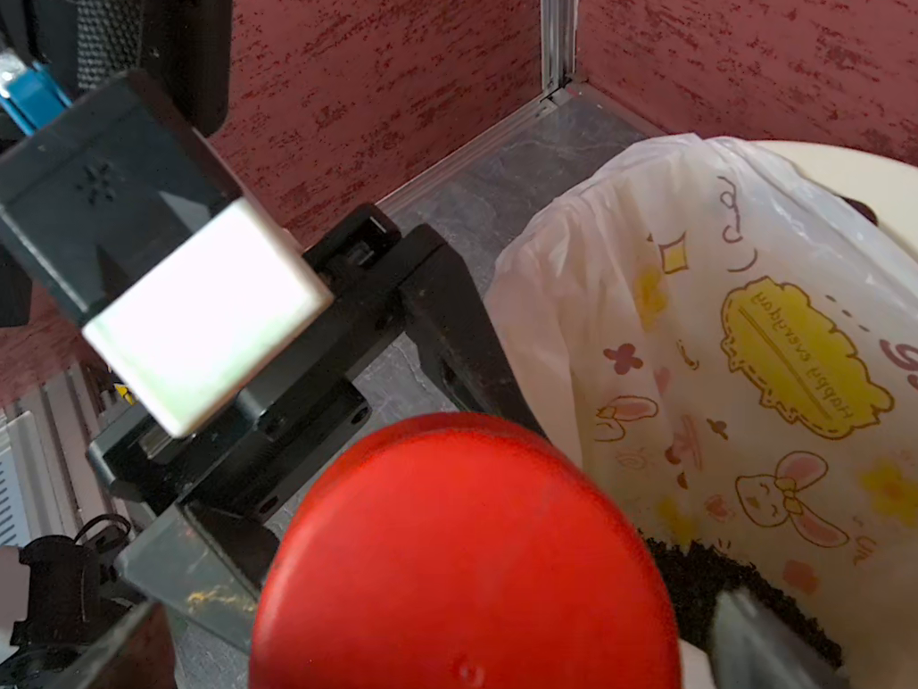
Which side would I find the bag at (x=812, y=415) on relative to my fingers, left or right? The answer is right.
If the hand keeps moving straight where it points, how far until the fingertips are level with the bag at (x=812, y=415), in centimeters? 23.3 centimeters ahead.
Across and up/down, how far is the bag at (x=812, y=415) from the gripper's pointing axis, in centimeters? Go 22.4 centimeters to the right and 13.2 centimeters down.
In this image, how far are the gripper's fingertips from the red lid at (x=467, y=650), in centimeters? Something like 0.9 centimeters.
